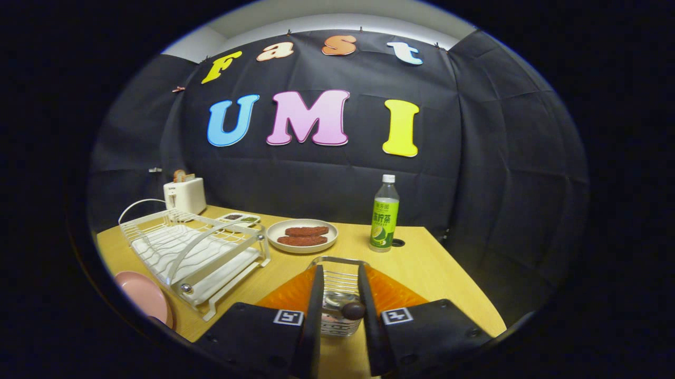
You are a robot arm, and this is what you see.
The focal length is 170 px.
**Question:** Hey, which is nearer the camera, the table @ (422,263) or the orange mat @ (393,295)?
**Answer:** orange mat

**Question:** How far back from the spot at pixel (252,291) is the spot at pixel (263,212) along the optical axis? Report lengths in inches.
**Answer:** 20.3

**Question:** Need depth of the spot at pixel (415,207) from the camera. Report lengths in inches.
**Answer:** 29.3

